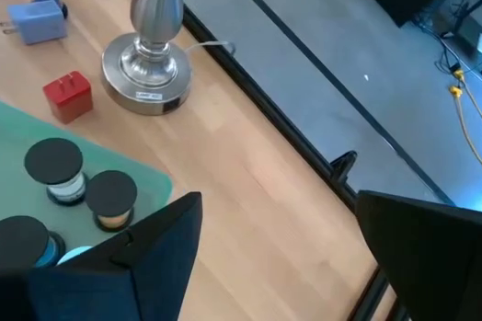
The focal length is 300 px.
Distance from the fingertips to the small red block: 35.1 cm.
